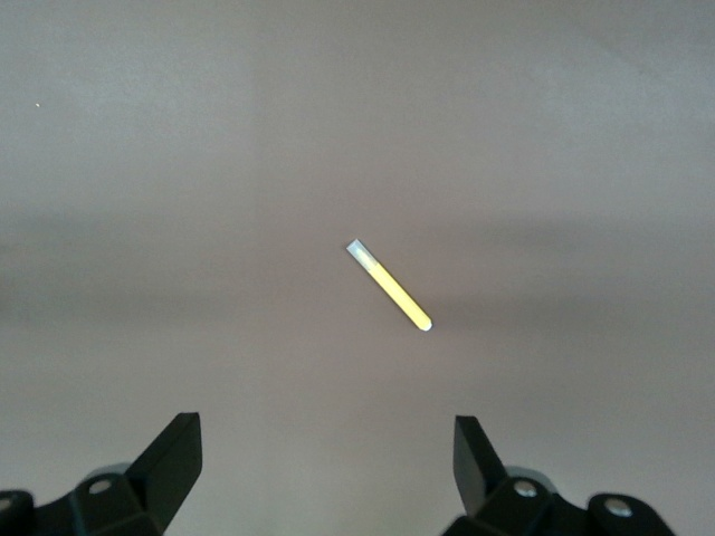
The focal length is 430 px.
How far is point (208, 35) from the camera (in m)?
0.411
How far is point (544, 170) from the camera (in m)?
0.452
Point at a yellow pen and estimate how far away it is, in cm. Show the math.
Pixel: (390, 287)
Edge pixels: (351, 242), (429, 328)
Span in pixels = sqrt((429 - 351)**2 + (328 - 242)**2) = 116 px
Actual span ~ 13.5 cm
Depth = focal length * actual span / span in pixels = 430 * 13.5 / 116 = 50.0 cm
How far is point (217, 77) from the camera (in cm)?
42.2
